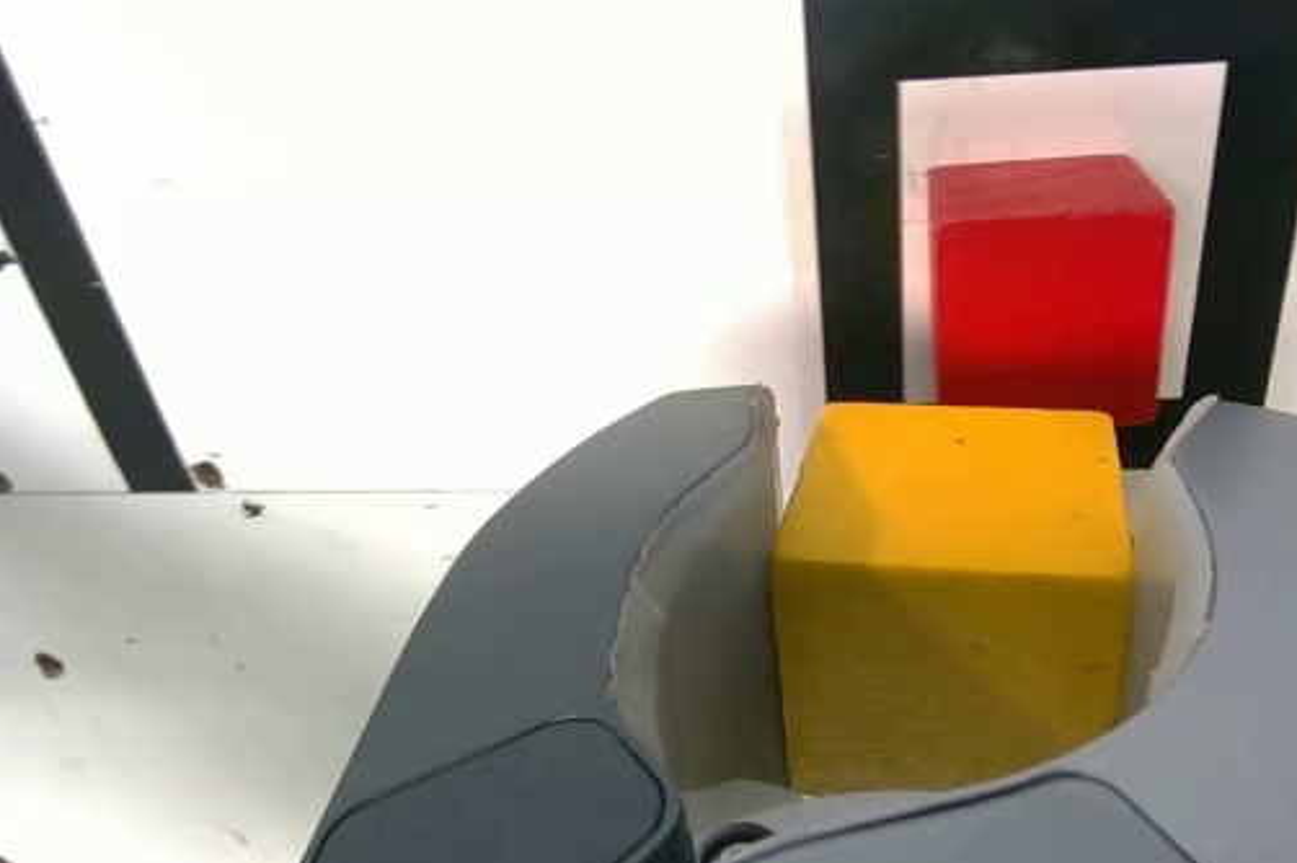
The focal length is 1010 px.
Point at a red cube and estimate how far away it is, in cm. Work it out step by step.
Pixel: (1050, 249)
Opposite edges: (933, 289), (1166, 289)
Size in the image = 1166 - 933 = 233 px
Real size: about 3.9 cm
Depth = focal length * real size / size in the image = 1010 * 3.9 / 233 = 16.9 cm
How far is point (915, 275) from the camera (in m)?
0.216
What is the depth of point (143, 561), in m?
0.281
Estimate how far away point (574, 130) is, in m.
0.207
